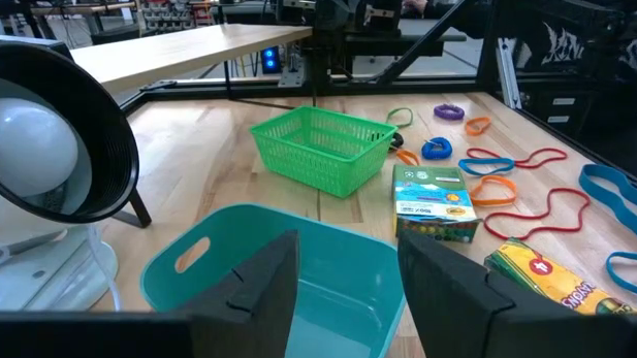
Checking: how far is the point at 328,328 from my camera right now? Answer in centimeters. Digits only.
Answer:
23.1
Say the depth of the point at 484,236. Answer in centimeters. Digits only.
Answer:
31.1
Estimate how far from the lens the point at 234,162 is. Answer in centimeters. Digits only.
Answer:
45.9
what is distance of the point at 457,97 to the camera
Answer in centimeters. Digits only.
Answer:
68.4
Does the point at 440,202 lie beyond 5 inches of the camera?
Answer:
yes
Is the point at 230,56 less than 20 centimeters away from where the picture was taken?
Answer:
no
